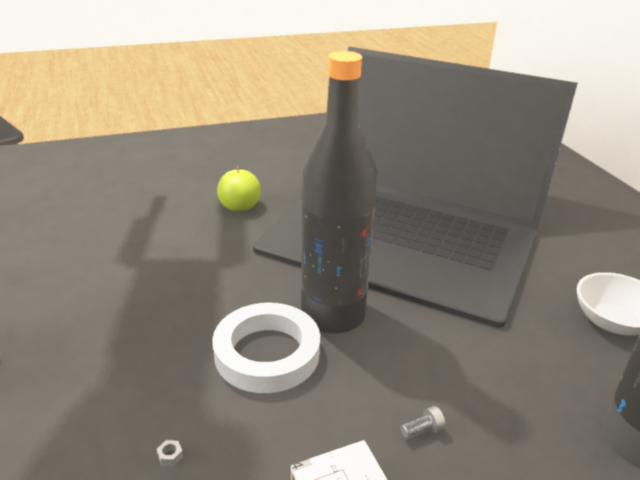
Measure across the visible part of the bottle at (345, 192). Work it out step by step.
Actual span ≈ 7.3 cm
Opposite edges: (302, 192), (375, 192)
Span in the image = 375 - 302 = 73 px
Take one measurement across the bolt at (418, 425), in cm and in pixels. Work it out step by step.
Actual span ≈ 4.2 cm
Opposite edges: (402, 432), (443, 415)
Span in the image = √((443 - 402)² + (432 - 415)²) = 44 px
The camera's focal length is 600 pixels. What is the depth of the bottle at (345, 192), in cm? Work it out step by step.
Depth = focal length · actual span / span in the image = 600 · 7.3 / 73 = 60.0 cm
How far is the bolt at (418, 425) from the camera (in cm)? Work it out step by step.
Depth = focal length · actual span / span in the image = 600 · 4.2 / 44 = 57.3 cm
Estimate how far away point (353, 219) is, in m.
0.60
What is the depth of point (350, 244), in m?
0.62
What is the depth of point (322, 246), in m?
0.62
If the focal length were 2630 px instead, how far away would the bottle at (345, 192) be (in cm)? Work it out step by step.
Depth = focal length · actual span / span in the image = 2630 · 7.3 / 73 = 263.0 cm
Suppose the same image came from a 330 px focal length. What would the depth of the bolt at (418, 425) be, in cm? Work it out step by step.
Depth = focal length · actual span / span in the image = 330 · 4.2 / 44 = 31.5 cm
